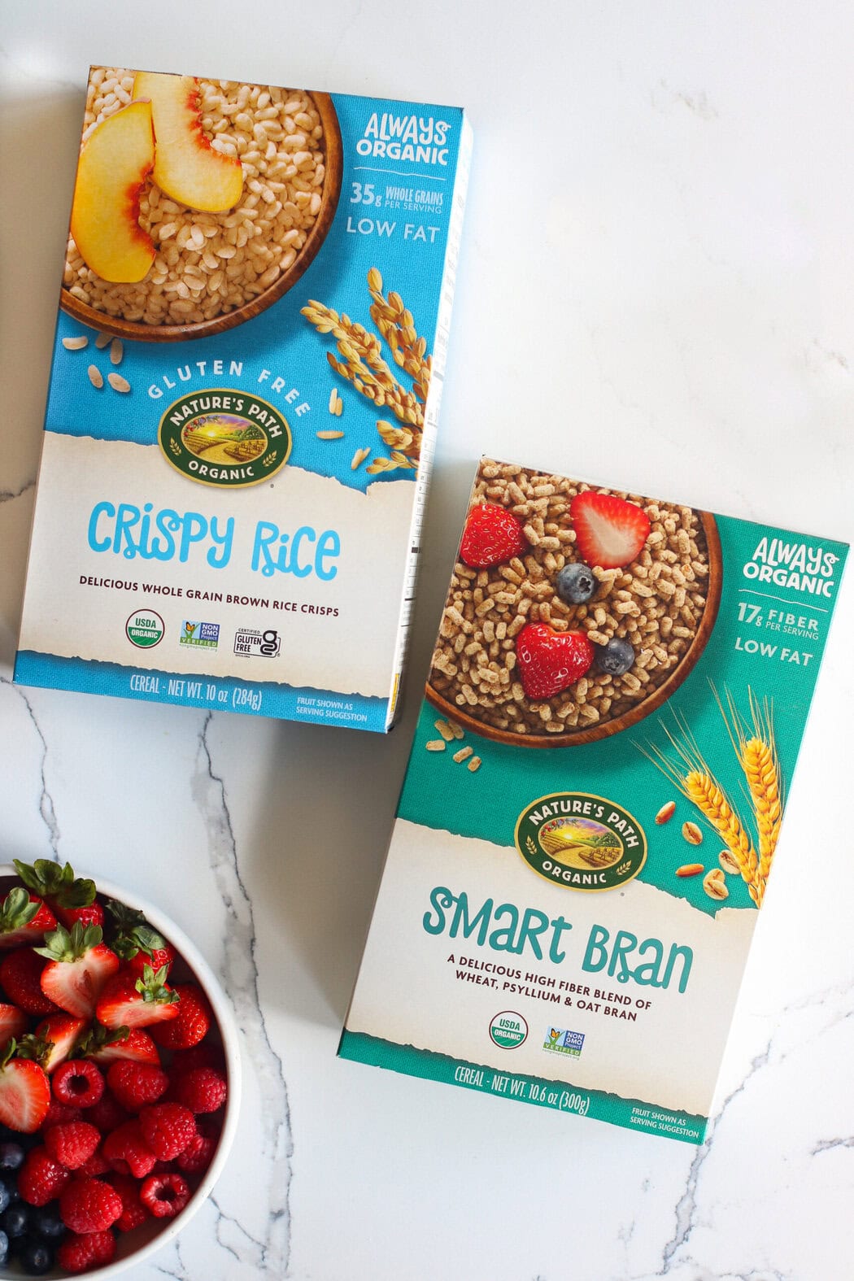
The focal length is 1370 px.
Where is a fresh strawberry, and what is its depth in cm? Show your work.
Pixel: (77, 967)
Opposite edges: (73, 1013), (78, 921)
Apparent span = sqrt((78 - 73)**2 + (1013 - 921)**2) = 92 px
Real span ~ 3.8 cm
Depth = focal length * real span / apparent span = 1370 * 3.8 / 92 = 56.6 cm
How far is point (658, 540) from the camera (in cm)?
55.2
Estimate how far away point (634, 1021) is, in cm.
56.5
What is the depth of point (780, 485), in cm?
58.7
